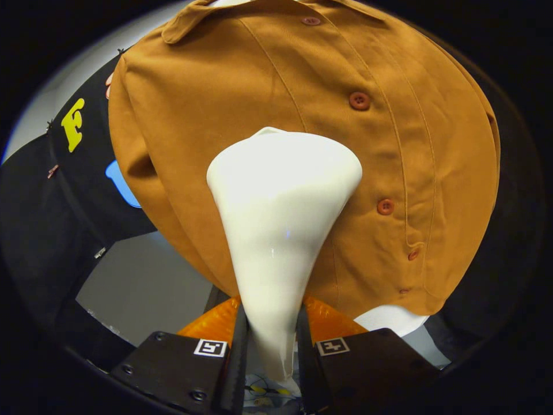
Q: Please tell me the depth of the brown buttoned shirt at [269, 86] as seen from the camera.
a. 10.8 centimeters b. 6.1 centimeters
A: a.
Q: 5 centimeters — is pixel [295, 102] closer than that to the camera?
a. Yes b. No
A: b.
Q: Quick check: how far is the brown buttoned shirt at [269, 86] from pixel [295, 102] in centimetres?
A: 2.3 centimeters
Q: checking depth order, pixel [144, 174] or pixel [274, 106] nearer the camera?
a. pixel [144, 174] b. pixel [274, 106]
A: b.
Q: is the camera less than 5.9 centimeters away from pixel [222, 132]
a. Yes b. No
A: b.
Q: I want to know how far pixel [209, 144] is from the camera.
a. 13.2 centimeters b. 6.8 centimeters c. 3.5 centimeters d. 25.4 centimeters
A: a.
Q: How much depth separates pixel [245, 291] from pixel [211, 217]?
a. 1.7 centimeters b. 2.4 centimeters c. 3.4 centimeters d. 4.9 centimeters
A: d.
